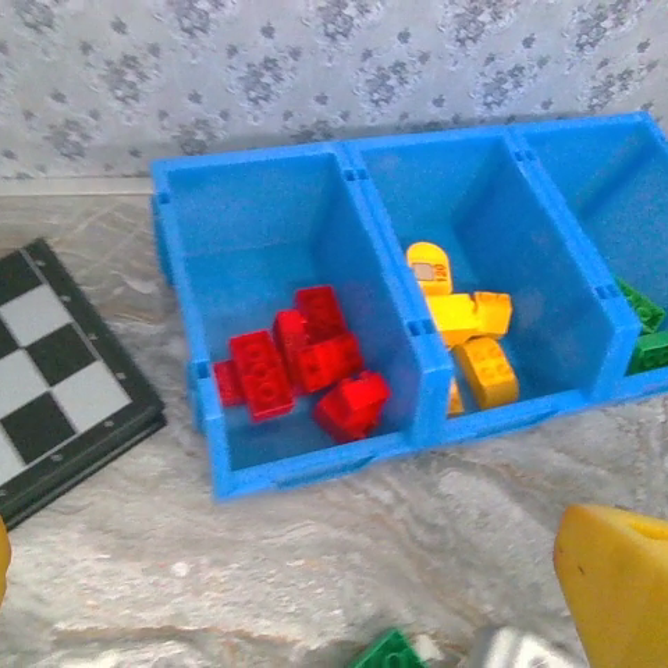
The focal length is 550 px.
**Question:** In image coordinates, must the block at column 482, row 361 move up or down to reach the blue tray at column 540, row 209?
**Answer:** up

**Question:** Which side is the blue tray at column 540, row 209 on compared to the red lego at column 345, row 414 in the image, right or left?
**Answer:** right

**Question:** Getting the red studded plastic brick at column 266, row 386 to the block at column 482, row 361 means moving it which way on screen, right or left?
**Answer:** right

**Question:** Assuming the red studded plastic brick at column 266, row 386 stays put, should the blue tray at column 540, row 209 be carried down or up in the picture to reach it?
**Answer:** down

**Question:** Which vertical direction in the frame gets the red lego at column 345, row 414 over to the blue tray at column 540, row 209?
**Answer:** up

